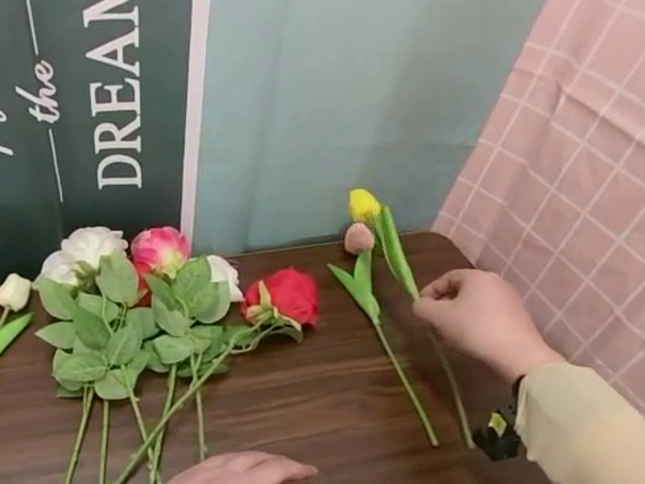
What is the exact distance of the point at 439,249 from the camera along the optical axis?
840mm

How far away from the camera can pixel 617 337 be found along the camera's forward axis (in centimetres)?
68.0

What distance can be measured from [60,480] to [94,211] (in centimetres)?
32.7

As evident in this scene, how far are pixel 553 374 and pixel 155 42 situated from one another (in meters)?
0.440

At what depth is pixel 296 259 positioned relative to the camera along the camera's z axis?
31.35 inches

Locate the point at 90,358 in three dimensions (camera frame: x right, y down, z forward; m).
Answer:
(-0.219, 0.123, 0.548)

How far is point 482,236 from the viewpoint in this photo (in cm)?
83.7

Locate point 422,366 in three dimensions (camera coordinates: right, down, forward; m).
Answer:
(0.102, 0.148, 0.691)

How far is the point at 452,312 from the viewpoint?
0.579 m

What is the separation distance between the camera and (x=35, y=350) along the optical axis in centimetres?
57.7

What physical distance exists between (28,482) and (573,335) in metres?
0.580

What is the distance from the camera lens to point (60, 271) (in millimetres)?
621

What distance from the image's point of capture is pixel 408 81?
2.287ft

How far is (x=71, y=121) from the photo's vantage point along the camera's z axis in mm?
571

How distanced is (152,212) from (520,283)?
439 mm

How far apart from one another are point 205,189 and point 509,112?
1.103 feet

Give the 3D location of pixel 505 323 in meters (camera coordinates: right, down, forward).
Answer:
(0.144, 0.076, 0.555)

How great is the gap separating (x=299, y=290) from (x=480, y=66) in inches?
12.19
